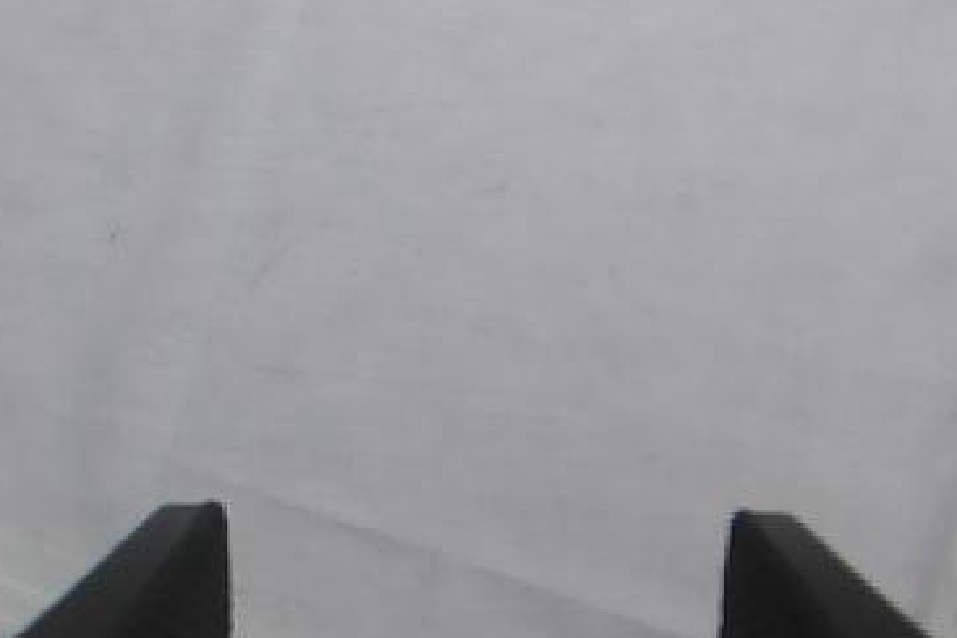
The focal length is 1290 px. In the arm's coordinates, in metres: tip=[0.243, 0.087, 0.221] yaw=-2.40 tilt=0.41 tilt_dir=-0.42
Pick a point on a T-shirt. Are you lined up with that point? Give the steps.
T-shirt: at (411, 87)
Spot straight below the gripper: (581, 433)
Error right in the image ≈ -0.037 m
Error up in the image ≈ 0.069 m
Image right, in the arm's axes = (cos(yaw), sin(yaw)) = (cos(-2.40), sin(-2.40)) = (-0.737, -0.675)
Image up, in the arm's axes = (-sin(yaw), cos(yaw)) = (0.675, -0.737)
Move = error right × image right + error up × image up = -0.037 × (-0.737, -0.675) + 0.069 × (0.675, -0.737) = (0.074, -0.026) m
New position = tip + move = (0.243, 0.087) + (0.074, -0.026) = (0.317, 0.061) m
Length of the move = √(0.074² + (-0.026)²) = 0.078 m
Lined up (within 0.02 m)? 0.078 ≥ 0.02, so no
